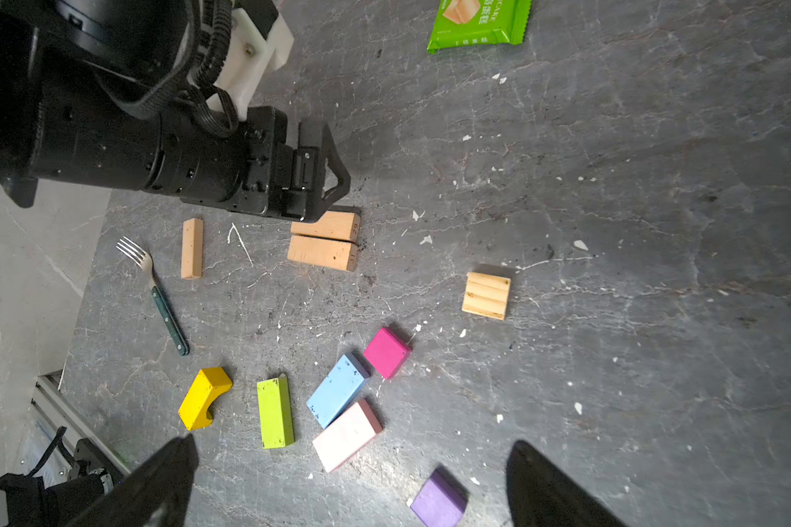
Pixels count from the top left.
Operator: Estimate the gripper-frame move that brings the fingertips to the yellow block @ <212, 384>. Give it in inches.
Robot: 6 in left, 7 in down and 8 in forward.
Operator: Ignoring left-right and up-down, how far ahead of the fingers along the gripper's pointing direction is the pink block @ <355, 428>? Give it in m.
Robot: 0.12 m.
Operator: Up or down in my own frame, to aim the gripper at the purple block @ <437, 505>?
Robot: Down.
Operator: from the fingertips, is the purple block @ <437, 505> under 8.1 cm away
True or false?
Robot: False.
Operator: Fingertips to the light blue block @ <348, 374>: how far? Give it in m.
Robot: 0.19 m.
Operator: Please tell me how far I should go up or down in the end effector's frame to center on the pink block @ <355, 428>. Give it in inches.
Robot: 6 in down.
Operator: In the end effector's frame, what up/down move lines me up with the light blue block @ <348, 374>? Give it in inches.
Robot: 5 in down.
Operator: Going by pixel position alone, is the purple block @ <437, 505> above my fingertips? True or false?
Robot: False.
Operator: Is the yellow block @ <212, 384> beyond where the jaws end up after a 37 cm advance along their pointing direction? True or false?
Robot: False.
